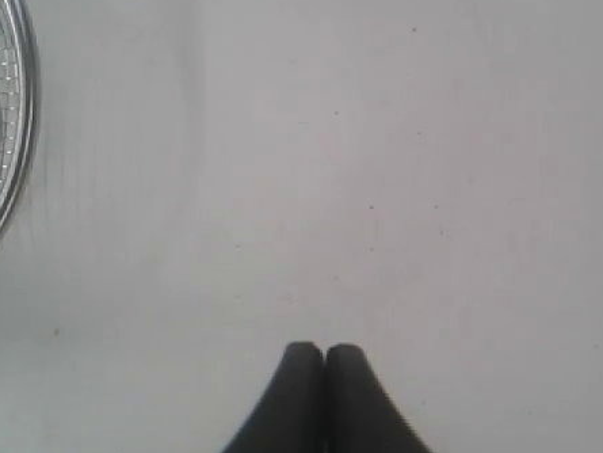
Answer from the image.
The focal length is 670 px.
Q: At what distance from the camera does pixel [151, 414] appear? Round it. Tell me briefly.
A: Roughly 30 cm from the viewpoint.
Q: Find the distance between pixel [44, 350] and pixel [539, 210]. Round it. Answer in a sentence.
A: I get 23 cm.
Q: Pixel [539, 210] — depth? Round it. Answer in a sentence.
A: That's 28 cm.
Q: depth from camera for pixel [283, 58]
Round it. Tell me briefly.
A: 30 cm, roughly.
